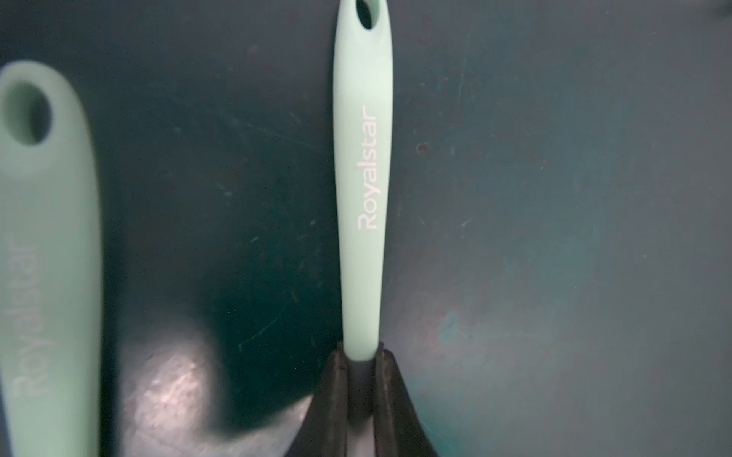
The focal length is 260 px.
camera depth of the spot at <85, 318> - 0.064 metres
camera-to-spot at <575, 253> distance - 0.130 metres
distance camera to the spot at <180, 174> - 0.074 metres
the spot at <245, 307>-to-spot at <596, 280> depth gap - 0.054 metres
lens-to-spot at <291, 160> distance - 0.083 metres
